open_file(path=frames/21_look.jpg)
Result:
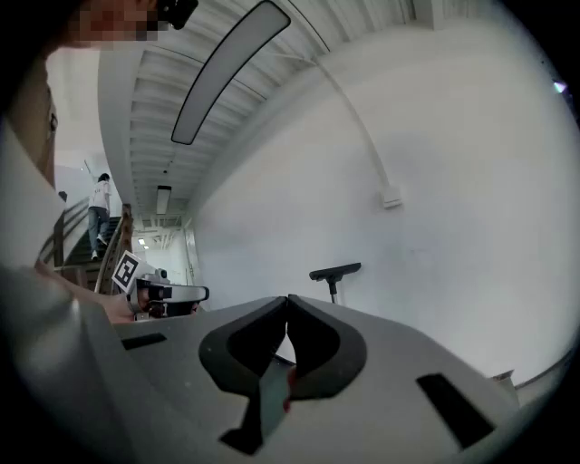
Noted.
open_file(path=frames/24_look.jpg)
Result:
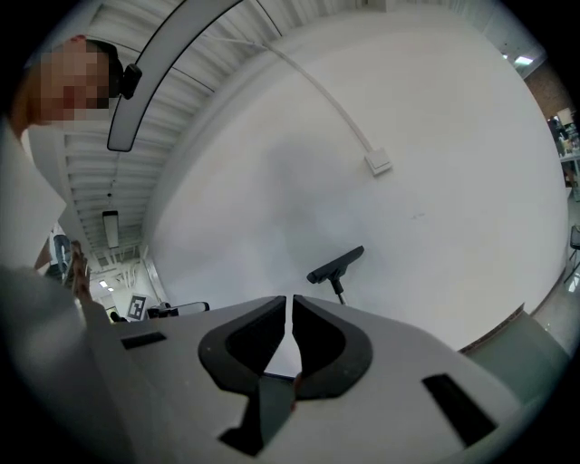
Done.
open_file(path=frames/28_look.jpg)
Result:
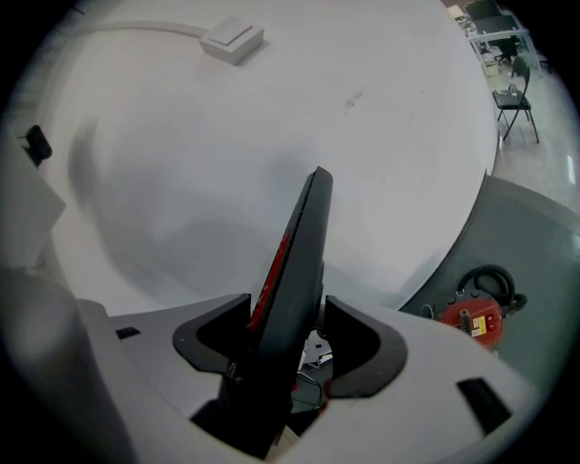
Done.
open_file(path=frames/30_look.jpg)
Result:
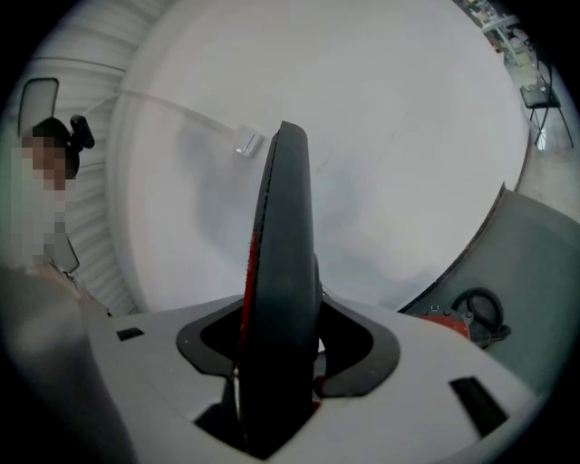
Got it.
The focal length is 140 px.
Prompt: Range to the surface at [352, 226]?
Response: Close to 52.1 cm.

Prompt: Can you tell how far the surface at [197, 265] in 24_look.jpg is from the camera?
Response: Depth: 109.5 cm.

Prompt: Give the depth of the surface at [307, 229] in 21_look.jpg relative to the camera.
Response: Roughly 86.1 cm from the viewpoint.

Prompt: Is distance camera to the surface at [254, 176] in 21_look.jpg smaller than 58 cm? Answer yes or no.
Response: No.

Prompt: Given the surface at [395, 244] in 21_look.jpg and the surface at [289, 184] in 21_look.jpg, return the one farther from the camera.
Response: Looks like the surface at [289, 184] in 21_look.jpg.

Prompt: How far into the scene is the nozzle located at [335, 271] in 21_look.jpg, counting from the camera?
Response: The depth is 60.7 cm.

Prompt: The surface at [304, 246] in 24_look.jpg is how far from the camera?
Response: Looks like 66.9 cm.

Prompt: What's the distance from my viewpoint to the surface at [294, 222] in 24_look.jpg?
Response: Around 67.3 cm.

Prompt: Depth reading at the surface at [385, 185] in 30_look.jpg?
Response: Approximately 44.3 cm.

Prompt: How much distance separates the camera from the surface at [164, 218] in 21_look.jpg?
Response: About 316.4 cm from the camera.

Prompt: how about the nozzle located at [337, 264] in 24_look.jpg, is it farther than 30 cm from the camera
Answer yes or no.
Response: Yes.

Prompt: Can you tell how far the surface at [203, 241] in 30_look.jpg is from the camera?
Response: Somewhere near 63.2 cm.

